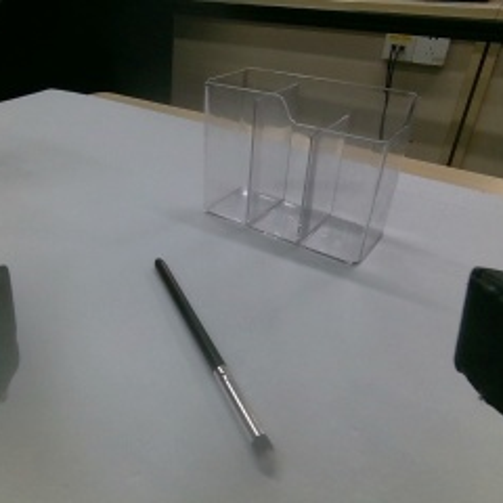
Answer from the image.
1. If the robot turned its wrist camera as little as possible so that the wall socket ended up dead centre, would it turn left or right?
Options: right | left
right
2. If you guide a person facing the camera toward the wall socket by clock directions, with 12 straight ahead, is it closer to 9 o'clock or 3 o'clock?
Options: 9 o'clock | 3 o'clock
9 o'clock
